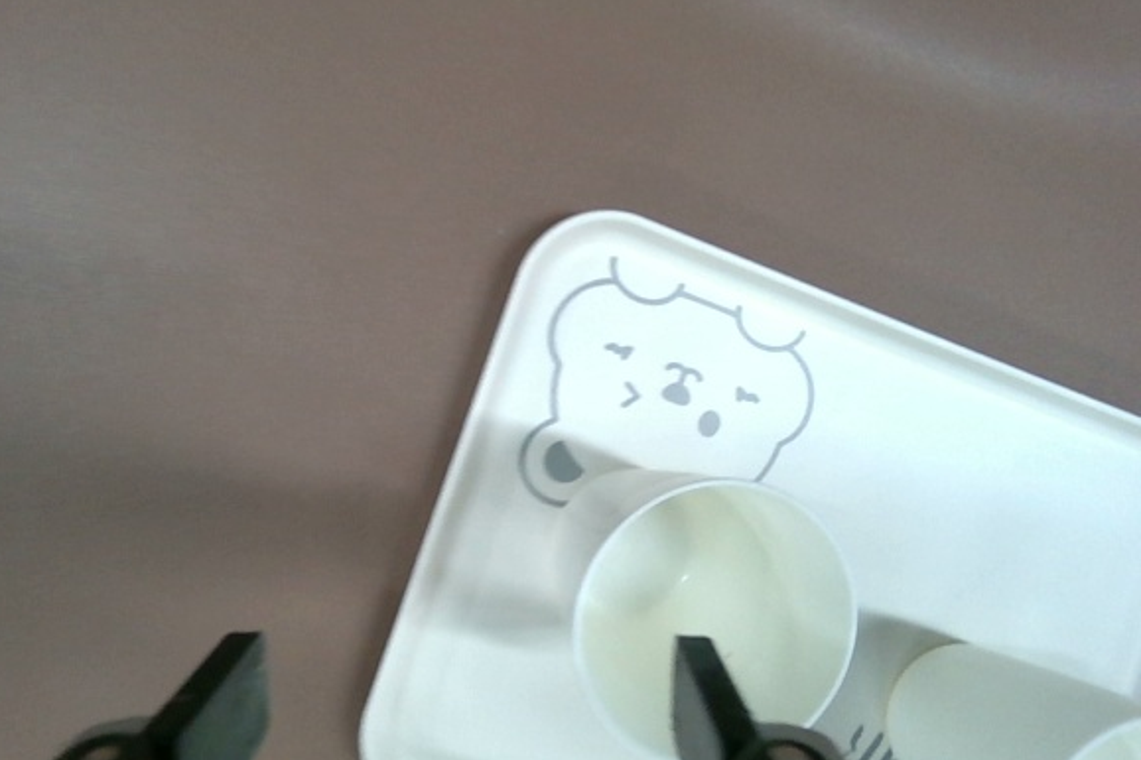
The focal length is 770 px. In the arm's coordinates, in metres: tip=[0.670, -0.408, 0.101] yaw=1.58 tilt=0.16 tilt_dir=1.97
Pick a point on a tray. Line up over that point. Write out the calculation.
Tray: at (972, 485)
Going straight down, the gripper lands at: (443, 568)
Offset right in the picture ≈ 0.203 m
Offset up in the picture ≈ 0.019 m
Picture right, in the arm's axes = (cos(yaw), sin(yaw)) = (cos(1.58), sin(1.58)) = (-0.009, 1.000)
Picture up, in the arm's axes = (-sin(yaw), cos(yaw)) = (-1.000, -0.009)
Move = offset right × picture right + offset up × picture up = 0.203 × (-0.009, 1.000) + 0.019 × (-1.000, -0.009) = (-0.021, 0.203) m
Target = tip + move = (0.670, -0.408) + (-0.021, 0.203) = (0.649, -0.205) m
Length of the move = √((-0.021)² + 0.203²) = 0.204 m
Lined up before moving (within 0.02 m)? 0.204 ≥ 0.02, so no
